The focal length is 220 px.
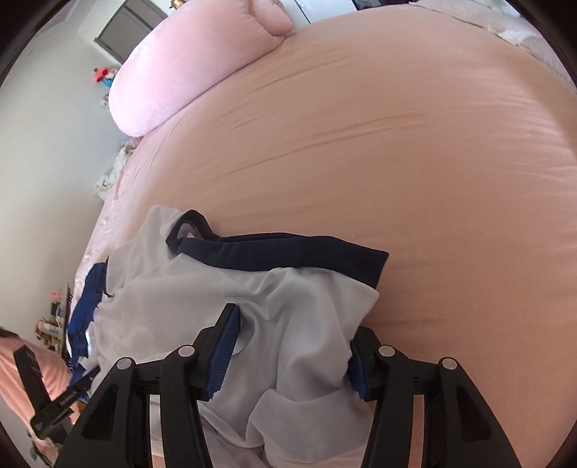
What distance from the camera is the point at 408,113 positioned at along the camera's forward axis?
0.155 meters

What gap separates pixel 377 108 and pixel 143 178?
0.577 metres

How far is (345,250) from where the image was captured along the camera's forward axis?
4.04 inches

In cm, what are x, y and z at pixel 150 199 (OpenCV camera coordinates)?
(-27.5, -10.1, 37.2)

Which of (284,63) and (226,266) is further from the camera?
(284,63)

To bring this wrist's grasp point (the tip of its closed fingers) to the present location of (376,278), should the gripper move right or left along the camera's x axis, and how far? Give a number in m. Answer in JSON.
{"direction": "right", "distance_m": 0.040}

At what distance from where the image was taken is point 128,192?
1.765 ft

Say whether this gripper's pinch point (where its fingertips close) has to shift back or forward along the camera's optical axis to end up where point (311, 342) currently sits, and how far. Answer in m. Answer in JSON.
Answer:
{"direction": "back", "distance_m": 0.042}

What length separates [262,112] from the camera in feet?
0.936

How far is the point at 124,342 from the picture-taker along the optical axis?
0.176 meters

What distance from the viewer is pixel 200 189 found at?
0.877 feet

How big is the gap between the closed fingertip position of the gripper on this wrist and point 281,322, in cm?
2.4

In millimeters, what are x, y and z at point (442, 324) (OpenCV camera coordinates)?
(80, 38, 91)

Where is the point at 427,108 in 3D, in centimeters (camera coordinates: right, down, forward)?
(13.0, -13.4, 14.7)

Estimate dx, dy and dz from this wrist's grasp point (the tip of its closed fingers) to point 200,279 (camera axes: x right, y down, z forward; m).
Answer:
(-0.060, -0.017, 0.011)

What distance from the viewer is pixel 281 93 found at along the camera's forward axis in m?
0.290

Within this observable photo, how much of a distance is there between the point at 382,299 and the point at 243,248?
0.085 metres

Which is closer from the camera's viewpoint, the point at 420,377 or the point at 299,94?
the point at 420,377

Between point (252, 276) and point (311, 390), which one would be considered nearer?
point (311, 390)

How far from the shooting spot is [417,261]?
11.1cm

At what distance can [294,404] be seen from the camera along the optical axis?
84 mm

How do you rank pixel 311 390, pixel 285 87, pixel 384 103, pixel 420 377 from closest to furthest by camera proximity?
pixel 420 377 < pixel 311 390 < pixel 384 103 < pixel 285 87

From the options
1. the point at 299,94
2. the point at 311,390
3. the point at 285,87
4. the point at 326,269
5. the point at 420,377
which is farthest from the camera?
the point at 285,87

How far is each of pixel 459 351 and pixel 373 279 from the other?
0.063 meters

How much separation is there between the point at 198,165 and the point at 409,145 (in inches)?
11.63

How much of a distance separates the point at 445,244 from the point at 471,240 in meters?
0.018

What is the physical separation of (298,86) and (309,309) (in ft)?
1.098
